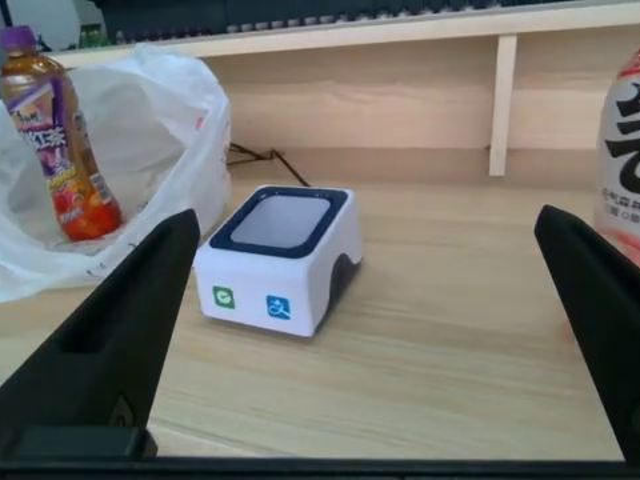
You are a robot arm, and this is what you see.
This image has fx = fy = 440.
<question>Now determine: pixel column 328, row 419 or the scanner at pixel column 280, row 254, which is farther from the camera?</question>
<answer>scanner at pixel column 280, row 254</answer>
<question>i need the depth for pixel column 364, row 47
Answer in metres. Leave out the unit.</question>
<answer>0.588</answer>
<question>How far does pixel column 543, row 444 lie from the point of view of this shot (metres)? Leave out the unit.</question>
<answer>0.223</answer>
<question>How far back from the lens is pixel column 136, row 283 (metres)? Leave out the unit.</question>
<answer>0.096</answer>
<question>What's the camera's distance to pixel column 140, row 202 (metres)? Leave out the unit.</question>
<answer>0.576</answer>
